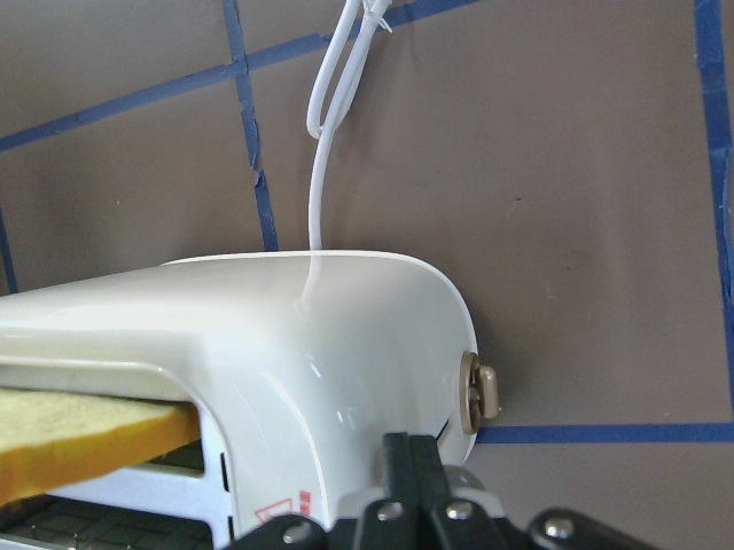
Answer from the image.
In camera coordinates, point 317,233 has a depth of 31.7 centimetres.
From where the picture was taken, point 260,101 is about 32.5 centimetres away.
The z-distance from the camera to point 266,287 is 20.1 centimetres.
